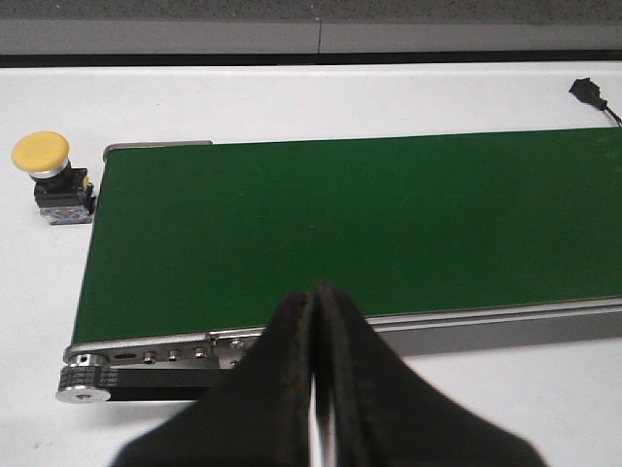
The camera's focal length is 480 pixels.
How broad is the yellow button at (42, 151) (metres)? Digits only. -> 0.037
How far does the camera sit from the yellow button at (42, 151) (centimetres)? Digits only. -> 34.5
